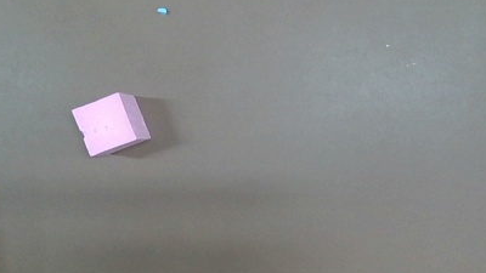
Tell me the width of the pink block at pixel (113, 125) in the real world. Use mm.
72
